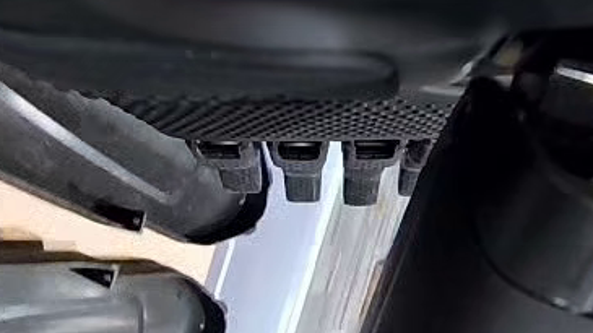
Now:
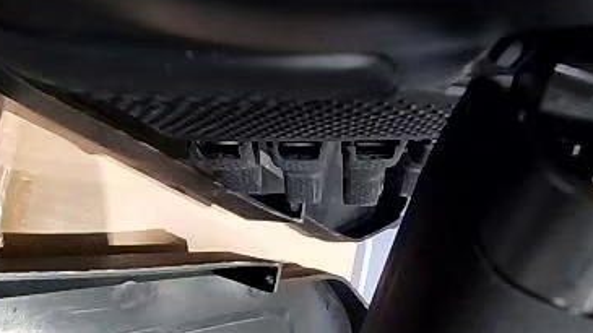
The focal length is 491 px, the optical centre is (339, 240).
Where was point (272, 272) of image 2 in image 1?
[109, 272]
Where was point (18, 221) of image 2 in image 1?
out of view
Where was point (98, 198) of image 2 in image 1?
out of view
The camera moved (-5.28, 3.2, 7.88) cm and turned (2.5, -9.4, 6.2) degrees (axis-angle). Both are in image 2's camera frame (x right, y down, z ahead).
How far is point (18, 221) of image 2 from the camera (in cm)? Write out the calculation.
Same point in image 1: out of view, so can't triangulate
Estimated depth ≈ 21.5 cm
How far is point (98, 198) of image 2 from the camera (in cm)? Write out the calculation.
Same point in image 1: out of view, so can't triangulate
Estimated depth ≈ 24.0 cm
